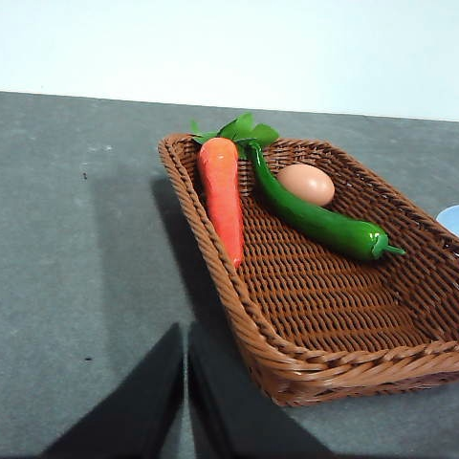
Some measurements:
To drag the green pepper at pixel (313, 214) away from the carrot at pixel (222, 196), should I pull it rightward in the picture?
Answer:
yes
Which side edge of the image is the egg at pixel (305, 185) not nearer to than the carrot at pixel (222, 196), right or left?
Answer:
left
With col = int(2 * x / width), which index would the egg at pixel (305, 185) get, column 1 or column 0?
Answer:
column 1
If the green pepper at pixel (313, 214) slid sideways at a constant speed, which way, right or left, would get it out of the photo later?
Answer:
left
